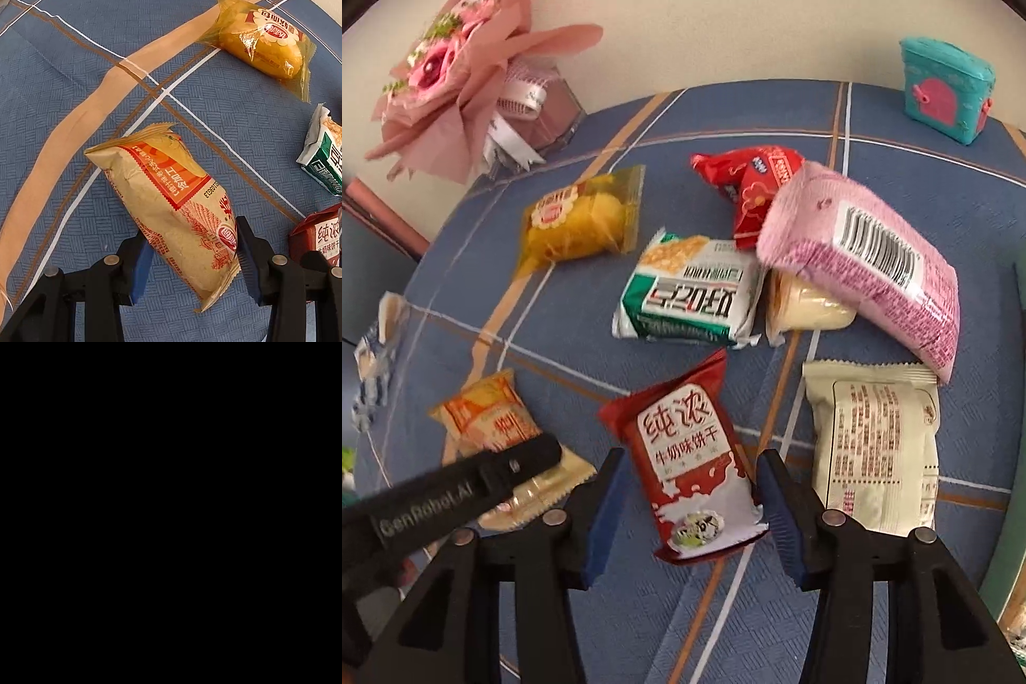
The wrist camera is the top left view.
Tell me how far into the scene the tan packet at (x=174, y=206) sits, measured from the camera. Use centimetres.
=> 8.4 centimetres
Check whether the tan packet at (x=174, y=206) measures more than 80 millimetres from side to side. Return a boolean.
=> false
